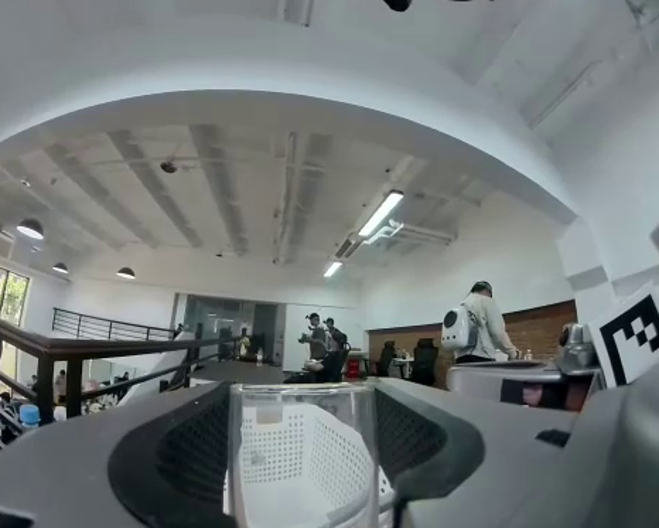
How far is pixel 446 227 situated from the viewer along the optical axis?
3.88 m

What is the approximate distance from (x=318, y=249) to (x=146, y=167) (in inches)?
174.92

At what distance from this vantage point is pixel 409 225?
3.29m

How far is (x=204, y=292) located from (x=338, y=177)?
198.11 inches

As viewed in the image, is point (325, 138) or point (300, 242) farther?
point (300, 242)

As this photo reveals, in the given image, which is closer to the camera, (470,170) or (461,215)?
(470,170)

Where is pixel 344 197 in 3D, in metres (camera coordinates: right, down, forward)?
(0.276, -1.186, 3.762)

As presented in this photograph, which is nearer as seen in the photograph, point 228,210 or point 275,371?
point 275,371

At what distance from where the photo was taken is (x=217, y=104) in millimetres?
814

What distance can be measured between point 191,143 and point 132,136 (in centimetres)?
103.3

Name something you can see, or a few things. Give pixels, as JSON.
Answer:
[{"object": "cup", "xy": [304, 501]}, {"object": "basket", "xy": [280, 466]}]

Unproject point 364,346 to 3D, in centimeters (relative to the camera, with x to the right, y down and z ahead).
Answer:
(112.9, 256.1, 643.5)

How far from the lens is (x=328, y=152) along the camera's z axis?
281.9 cm

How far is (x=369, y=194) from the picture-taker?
3.64 metres

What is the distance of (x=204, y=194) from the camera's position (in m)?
3.75

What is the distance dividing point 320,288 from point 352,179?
13.116 feet

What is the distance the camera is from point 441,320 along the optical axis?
3.66 m

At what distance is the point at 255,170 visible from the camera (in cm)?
319.5
